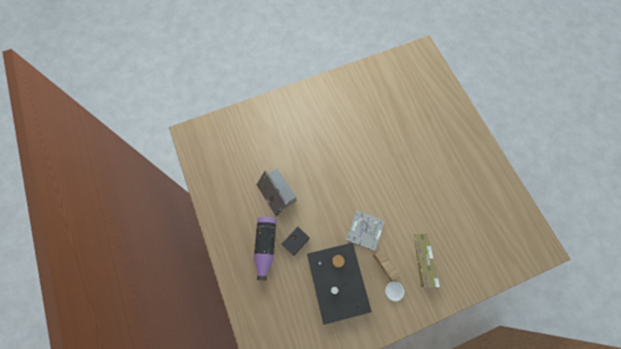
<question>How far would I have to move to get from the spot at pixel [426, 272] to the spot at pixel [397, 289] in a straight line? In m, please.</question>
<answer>0.104 m</answer>
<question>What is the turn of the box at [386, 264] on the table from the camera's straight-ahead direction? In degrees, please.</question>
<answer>33°</answer>
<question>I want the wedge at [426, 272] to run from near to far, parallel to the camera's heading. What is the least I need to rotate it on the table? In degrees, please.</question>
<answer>3°</answer>
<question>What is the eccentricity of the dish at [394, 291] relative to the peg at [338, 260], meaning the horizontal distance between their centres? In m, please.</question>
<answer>0.197 m</answer>
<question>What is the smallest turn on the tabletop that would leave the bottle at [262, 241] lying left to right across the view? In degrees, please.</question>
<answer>87°</answer>
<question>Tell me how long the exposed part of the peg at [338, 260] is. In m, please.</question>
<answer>0.018 m</answer>
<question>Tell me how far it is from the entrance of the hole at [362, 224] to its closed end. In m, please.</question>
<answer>0.007 m</answer>
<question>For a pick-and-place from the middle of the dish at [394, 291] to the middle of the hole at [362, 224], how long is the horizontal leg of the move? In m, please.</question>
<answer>0.226 m</answer>
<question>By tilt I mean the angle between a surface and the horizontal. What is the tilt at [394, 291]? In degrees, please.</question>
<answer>0°</answer>
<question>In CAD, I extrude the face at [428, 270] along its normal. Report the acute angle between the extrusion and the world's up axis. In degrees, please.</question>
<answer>12°</answer>
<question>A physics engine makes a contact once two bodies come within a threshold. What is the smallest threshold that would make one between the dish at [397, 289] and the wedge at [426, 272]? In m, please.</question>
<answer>0.058 m</answer>
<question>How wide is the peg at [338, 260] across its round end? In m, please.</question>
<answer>0.036 m</answer>
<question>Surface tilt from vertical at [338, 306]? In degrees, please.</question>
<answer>90°</answer>
